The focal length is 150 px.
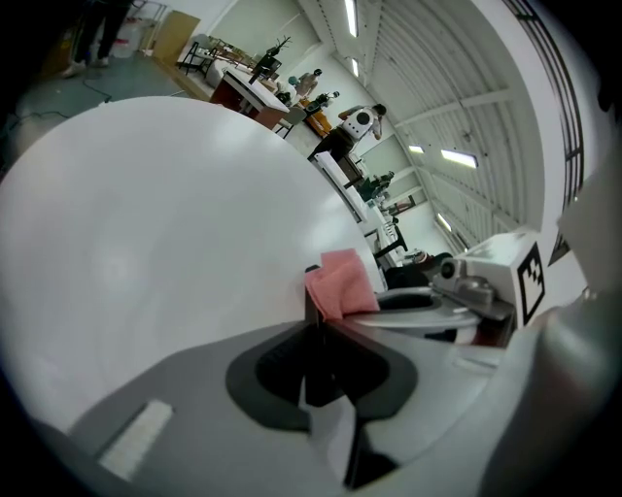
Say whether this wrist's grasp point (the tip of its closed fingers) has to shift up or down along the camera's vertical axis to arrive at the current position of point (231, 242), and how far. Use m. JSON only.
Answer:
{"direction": "up", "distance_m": 0.058}

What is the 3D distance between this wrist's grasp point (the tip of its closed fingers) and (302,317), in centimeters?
2.1

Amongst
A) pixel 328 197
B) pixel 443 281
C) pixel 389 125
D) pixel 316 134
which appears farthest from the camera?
pixel 316 134

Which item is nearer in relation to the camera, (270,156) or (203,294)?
(203,294)

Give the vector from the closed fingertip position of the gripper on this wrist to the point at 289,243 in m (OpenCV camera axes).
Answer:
(-0.035, -0.059, 0.032)

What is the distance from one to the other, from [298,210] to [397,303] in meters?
0.157

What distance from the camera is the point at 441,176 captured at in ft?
11.014

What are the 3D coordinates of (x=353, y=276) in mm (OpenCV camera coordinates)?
(30, 22, 115)

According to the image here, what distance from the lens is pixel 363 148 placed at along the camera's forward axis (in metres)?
4.846

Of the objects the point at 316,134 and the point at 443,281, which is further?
the point at 316,134

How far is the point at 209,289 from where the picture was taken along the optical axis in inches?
2.97

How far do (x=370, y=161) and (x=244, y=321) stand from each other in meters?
6.474

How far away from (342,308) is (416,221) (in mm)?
6685

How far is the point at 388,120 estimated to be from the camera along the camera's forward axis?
154.43 inches

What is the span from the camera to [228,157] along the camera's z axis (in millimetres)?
123

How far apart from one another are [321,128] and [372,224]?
14.092 feet

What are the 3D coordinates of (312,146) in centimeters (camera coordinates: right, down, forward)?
(-11.8, -314.7, 393.1)

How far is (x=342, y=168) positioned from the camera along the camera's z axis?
298.6 cm

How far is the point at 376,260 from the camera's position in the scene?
3.620ft

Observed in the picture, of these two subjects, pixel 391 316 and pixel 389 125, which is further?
pixel 389 125

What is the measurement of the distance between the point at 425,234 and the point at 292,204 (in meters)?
6.793

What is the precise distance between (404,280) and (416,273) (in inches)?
4.30

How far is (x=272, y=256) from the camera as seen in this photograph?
121mm

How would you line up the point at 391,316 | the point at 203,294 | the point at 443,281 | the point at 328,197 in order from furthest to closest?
the point at 328,197 > the point at 443,281 > the point at 391,316 > the point at 203,294

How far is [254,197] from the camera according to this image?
13.1 centimetres

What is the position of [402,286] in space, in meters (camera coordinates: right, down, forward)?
(0.687, 0.303, 1.048)

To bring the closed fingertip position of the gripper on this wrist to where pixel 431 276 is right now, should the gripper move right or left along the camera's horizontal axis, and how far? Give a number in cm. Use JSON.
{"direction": "right", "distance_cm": 88.0}
